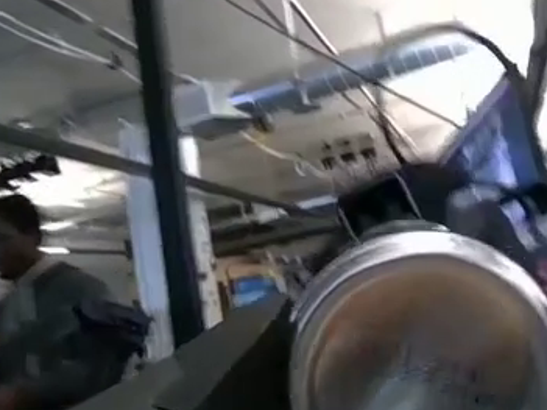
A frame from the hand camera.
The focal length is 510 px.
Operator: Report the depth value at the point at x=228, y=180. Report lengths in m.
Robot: Its depth is about 4.902 m.
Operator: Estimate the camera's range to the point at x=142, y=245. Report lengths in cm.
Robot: Close to 379.7 cm.
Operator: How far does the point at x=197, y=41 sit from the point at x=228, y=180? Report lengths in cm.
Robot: About 186.8 cm.
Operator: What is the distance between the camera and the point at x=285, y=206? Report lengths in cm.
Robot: Around 518.1 cm.
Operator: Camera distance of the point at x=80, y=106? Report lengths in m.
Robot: 3.723 m.
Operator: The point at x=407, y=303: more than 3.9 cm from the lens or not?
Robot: Yes
